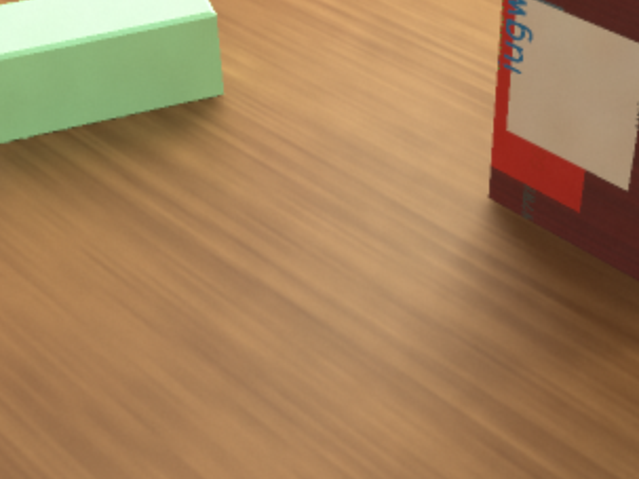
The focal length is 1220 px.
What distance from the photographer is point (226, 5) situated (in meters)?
0.42

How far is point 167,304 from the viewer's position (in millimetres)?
304

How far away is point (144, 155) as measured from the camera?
13.85 inches

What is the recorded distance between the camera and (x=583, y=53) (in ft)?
0.92

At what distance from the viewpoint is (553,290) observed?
30.4cm

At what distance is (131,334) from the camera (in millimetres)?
297

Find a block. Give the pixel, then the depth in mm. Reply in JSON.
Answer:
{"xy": [93, 55], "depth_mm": 349}

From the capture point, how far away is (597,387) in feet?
0.92
